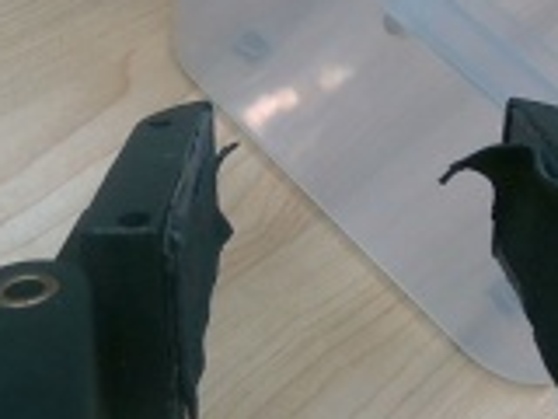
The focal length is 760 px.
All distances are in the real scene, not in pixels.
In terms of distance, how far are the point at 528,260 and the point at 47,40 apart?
196mm

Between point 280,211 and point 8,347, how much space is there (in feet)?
0.545

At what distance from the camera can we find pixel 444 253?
214mm

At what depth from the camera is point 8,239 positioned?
8.42 inches

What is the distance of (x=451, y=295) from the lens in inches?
8.85

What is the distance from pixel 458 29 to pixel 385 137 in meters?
0.054

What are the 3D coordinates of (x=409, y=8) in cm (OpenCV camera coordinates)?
(2.6, -4.0, 14.9)

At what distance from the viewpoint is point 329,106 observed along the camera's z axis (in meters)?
0.203

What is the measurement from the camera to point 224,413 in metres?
0.200

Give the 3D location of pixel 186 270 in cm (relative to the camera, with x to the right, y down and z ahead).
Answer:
(-1.0, 0.7, 8.5)

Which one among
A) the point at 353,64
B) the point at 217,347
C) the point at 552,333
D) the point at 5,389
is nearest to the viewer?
the point at 5,389

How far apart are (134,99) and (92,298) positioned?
0.555ft

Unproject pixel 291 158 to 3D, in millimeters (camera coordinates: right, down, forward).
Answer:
(4, -16, 231)

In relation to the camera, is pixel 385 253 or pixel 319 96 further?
pixel 385 253

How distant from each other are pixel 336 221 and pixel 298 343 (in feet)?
0.129

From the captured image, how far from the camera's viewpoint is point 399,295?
0.225 meters

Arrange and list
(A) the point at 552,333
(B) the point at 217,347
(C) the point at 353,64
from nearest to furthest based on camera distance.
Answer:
(A) the point at 552,333 → (C) the point at 353,64 → (B) the point at 217,347

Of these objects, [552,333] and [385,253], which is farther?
[385,253]

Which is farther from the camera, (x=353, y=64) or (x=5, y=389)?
(x=353, y=64)

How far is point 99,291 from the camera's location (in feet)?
0.268

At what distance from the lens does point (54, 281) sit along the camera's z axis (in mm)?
77

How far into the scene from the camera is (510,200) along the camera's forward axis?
105 mm

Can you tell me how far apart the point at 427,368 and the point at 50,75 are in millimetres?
147
